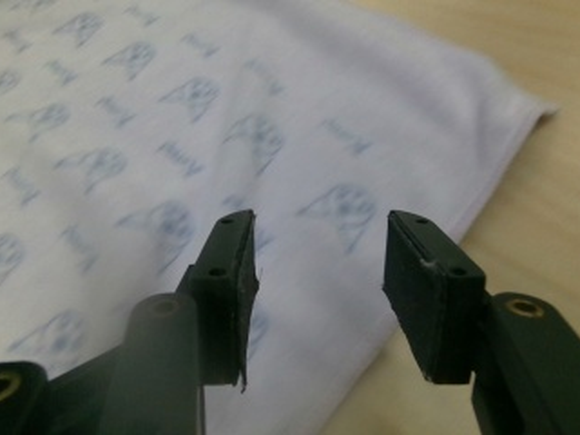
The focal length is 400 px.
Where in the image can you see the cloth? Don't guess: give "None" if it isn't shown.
(129, 147)
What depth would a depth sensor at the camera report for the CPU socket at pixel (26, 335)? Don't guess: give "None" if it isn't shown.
None
